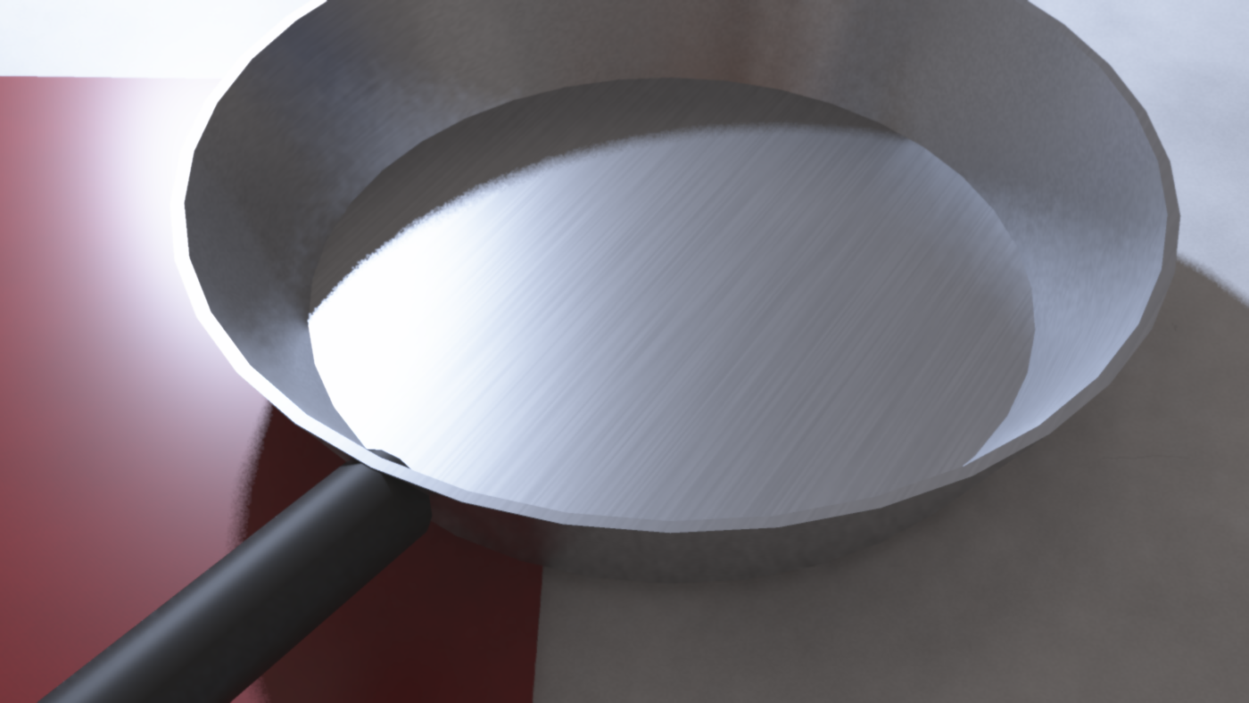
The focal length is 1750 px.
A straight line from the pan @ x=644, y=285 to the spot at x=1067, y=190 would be 4in long.
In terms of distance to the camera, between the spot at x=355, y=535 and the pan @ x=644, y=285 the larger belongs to the pan @ x=644, y=285.
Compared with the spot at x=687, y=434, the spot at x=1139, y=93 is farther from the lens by 4in.
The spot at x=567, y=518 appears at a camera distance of 13in.
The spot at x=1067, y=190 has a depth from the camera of 18in.
